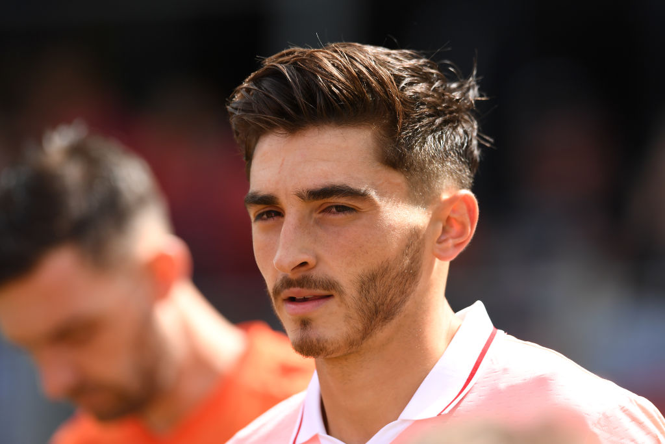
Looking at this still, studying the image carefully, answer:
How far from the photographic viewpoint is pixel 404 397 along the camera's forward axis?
4.60 meters

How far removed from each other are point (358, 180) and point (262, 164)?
0.39 meters

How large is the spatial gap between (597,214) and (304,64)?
8.14 m

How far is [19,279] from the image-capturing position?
8.29 meters

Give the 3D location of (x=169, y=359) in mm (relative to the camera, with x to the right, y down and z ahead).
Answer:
(-834, 703, 8609)

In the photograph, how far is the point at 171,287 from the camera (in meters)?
8.77

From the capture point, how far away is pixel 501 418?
4.09 meters

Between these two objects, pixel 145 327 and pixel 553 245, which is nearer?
pixel 145 327

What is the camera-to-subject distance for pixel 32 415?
1242 cm

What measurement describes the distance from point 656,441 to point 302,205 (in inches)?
44.0

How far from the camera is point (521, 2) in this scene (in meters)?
15.3

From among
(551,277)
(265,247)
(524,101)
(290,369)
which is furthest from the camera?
(524,101)

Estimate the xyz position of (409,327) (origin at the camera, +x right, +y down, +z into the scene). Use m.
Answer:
(0.21, 0.29, 4.68)

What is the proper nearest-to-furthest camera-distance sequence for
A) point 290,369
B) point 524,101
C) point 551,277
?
point 290,369, point 551,277, point 524,101

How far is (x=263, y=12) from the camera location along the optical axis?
17.1 meters

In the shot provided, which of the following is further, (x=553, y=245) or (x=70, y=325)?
(x=553, y=245)

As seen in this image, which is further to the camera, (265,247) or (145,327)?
(145,327)

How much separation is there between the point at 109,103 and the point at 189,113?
4.39 feet

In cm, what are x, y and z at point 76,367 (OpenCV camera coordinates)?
(-125, 71, 823)

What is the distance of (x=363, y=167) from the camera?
4559mm

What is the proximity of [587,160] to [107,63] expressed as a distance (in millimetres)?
6909

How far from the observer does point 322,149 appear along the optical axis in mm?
4602

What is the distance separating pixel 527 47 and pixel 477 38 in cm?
51
